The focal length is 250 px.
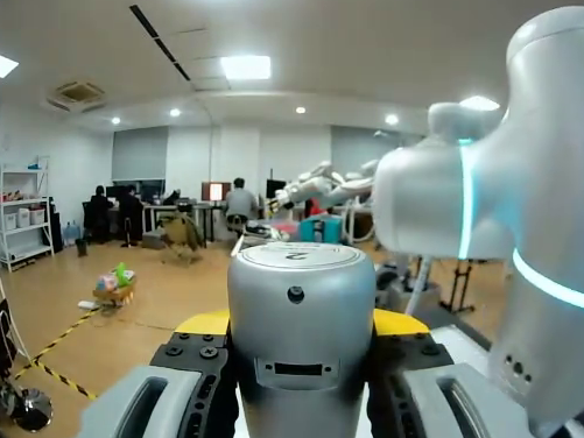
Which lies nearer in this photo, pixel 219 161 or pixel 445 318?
pixel 445 318

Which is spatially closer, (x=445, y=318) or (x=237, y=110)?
(x=445, y=318)

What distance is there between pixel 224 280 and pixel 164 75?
2.787 meters

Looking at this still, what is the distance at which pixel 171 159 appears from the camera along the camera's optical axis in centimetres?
451.0

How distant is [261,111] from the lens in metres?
4.170

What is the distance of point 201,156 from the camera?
456.4 cm

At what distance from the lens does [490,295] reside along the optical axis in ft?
6.501

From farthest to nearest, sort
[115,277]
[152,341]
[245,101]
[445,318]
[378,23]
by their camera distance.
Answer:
[245,101] > [115,277] > [378,23] > [152,341] > [445,318]

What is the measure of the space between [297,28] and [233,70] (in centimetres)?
117.0

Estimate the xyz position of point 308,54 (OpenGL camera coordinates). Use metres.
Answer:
(0.160, 1.858, -2.339)

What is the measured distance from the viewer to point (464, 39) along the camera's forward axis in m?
1.460

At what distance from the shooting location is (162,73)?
98.99 inches

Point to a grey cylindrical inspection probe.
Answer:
(302, 291)

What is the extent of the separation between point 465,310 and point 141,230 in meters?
5.240

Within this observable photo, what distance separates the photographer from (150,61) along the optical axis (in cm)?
212.5

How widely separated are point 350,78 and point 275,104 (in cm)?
139.6

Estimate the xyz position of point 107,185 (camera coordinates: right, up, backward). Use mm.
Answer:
(-4199, 678, -4434)

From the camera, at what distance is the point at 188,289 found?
2.493 m
